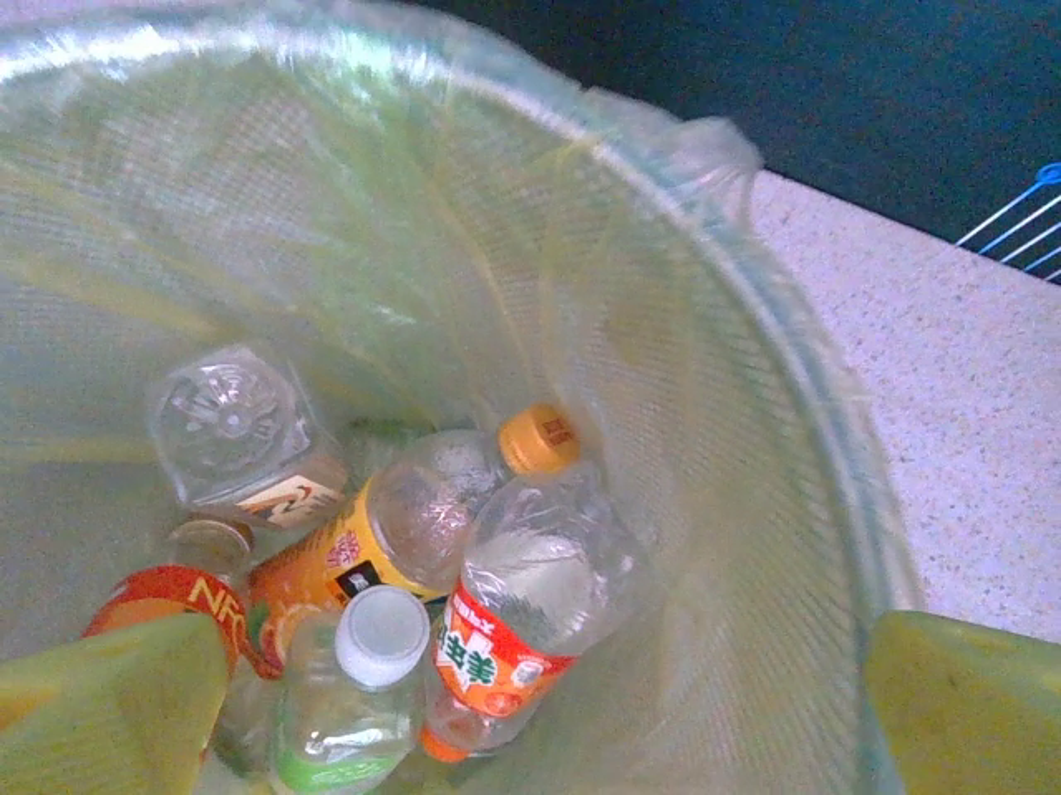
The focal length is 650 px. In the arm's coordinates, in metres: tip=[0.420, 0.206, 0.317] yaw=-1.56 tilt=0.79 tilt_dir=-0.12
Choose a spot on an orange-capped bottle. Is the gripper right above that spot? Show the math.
Orange-capped bottle: pixel (403, 530)
Going straight down, the gripper lands at: (492, 632)
Error right in the picture ≈ -0.035 m
Error up in the picture ≈ 0.038 m
Picture right, in the arm's axes = (cos(yaw), sin(yaw)) = (cos(-1.56), sin(-1.56)) = (0.011, -1.000)
Picture up, in the arm's axes = (-sin(yaw), cos(yaw)) = (1.000, 0.011)
Move = error right · picture right + error up · picture up = -0.035 · (0.011, -1.000) + 0.038 · (1.000, 0.011) = (0.038, 0.035) m
New position = tip + move = (0.420, 0.206) + (0.038, 0.035) = (0.458, 0.241) m
Length of the move = √(0.038² + 0.035²) = 0.052 m
Lined up (within 0.02 m)? 0.052 ≥ 0.02, so no
